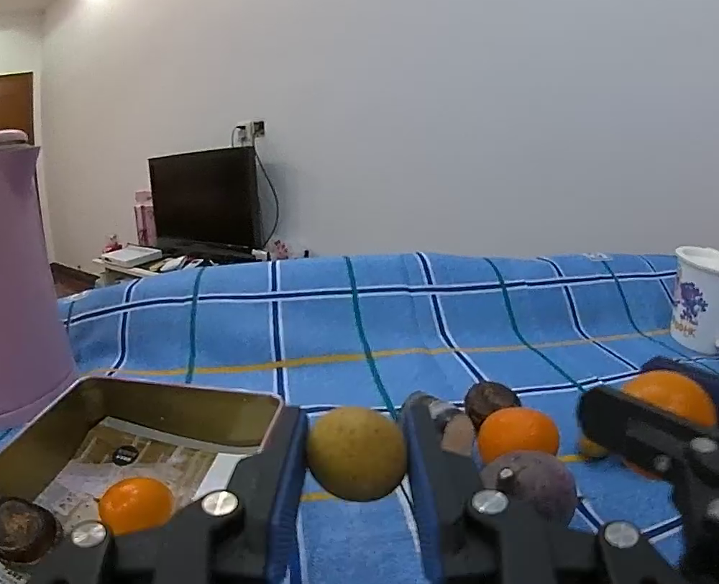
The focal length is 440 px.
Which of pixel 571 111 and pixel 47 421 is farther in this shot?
pixel 571 111

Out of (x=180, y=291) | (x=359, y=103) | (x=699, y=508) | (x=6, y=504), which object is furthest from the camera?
(x=359, y=103)

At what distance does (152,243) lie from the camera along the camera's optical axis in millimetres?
2279

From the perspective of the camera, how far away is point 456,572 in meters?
0.063

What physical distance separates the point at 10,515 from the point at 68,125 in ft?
12.264

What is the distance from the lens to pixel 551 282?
1.464 feet

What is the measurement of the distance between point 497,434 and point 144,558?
19.8 cm

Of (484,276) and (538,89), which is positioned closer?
(484,276)

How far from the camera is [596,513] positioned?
19.1cm

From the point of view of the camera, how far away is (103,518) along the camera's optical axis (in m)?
0.163

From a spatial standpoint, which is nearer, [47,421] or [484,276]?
[47,421]

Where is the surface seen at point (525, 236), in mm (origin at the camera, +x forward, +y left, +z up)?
(1370, -545, 186)

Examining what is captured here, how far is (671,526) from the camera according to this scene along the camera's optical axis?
0.170 metres

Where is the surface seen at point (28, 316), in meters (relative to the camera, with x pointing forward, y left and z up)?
(0.276, 0.262, -0.016)

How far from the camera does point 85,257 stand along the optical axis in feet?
10.089

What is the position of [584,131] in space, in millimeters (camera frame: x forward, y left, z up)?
(1172, -694, 501)

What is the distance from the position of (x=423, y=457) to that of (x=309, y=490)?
0.161m

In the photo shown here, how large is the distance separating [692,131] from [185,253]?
2182 mm

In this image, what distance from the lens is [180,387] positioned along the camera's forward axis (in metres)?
0.244

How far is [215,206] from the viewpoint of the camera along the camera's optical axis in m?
1.883

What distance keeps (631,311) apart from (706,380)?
0.370 metres

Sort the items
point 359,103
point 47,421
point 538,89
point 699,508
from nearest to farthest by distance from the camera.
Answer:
point 699,508 → point 47,421 → point 538,89 → point 359,103

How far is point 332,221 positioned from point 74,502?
160.6 centimetres
